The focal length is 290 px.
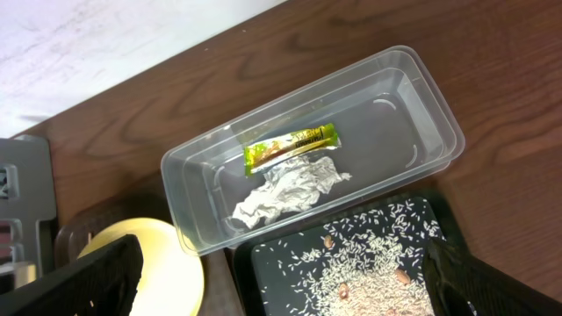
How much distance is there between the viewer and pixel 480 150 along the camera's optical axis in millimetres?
352

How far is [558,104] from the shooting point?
339 mm

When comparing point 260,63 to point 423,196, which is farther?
point 260,63

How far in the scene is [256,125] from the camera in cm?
39.2

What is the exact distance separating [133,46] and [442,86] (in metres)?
0.471

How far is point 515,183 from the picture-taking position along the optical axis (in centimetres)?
33.6

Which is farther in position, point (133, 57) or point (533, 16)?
point (133, 57)

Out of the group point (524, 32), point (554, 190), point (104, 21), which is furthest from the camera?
point (104, 21)

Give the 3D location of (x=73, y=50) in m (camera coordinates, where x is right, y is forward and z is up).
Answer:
(-0.315, 0.432, 0.163)

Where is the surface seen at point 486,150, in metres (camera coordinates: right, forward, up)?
(0.258, 0.351, 0.008)

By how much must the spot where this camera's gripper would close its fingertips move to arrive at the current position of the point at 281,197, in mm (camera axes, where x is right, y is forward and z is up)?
(4, 283, -19)

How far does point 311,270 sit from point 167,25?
16.70 inches

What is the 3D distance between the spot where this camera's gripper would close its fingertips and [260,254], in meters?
0.324

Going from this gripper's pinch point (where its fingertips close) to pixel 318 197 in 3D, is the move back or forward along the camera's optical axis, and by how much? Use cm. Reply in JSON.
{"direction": "forward", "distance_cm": 27.6}

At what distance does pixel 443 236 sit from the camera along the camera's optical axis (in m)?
0.344

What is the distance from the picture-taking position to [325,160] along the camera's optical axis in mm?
387

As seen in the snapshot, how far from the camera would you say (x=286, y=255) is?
0.390m

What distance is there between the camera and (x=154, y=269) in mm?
440

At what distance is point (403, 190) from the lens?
0.367 metres

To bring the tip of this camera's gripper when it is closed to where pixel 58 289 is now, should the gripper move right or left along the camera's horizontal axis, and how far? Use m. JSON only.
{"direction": "left", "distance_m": 0.047}

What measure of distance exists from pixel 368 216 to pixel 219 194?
21.2cm

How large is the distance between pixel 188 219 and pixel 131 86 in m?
0.317

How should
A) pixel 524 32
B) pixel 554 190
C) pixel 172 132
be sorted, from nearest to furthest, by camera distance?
pixel 554 190 → pixel 524 32 → pixel 172 132

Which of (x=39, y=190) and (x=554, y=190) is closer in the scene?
(x=554, y=190)

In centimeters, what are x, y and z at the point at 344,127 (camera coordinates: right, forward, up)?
(9.2, 39.6, 4.0)

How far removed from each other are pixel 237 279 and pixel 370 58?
33.9 centimetres

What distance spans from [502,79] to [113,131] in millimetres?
608
